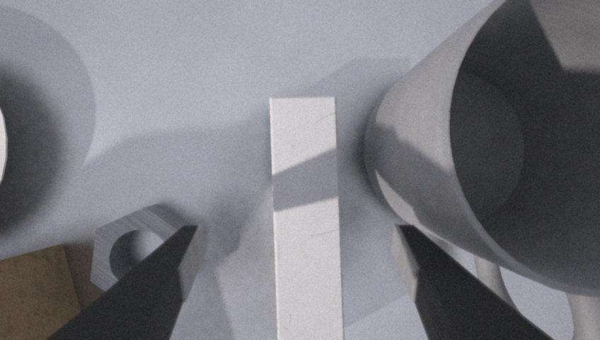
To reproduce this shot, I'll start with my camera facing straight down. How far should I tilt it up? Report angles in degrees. 4
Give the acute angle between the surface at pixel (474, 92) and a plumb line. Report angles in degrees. 90
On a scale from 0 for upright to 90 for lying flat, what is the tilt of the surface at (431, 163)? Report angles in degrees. 0
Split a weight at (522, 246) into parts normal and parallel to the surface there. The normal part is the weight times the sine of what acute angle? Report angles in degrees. 2
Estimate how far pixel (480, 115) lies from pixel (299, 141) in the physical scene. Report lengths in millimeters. 99
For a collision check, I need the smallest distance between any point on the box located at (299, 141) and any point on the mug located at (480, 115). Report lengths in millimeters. 17
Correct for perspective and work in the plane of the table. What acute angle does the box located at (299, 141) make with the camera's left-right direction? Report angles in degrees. 88
